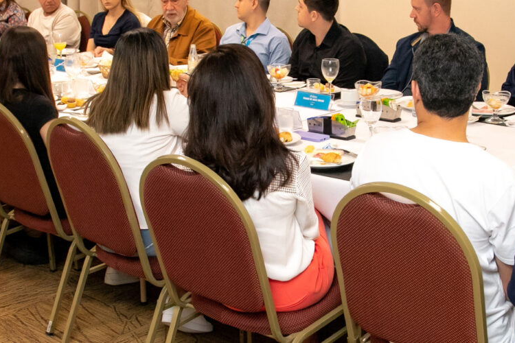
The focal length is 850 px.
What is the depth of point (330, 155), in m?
2.632
